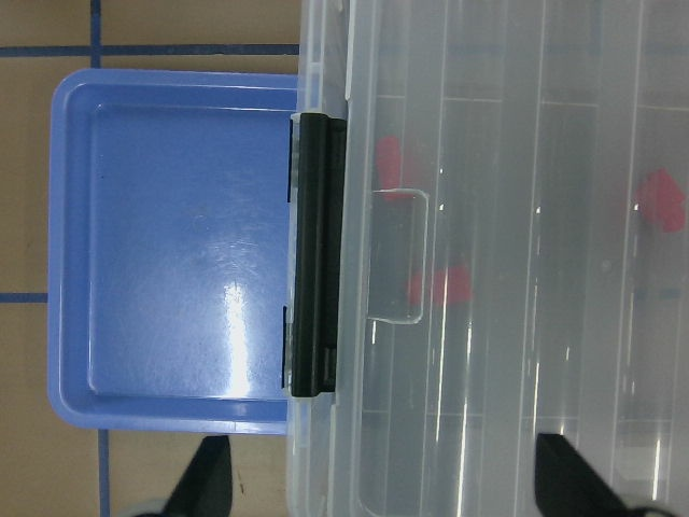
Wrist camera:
The camera is separated from point column 38, row 130 by four hundred eighty-one millimetres.
Point column 53, row 294 lies at roughly four hundred fifty-five millimetres from the camera.
The distance from the camera to point column 44, row 391 is four hundred eighty-seven millimetres.
